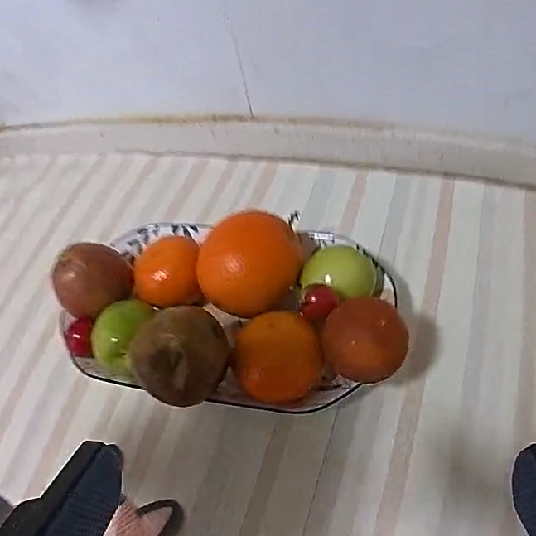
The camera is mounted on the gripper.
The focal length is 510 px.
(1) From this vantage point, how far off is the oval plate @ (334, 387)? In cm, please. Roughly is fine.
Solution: 35 centimeters
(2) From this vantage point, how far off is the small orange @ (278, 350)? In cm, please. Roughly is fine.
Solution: 32 centimeters
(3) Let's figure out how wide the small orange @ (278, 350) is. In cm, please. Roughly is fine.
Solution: 6 centimeters
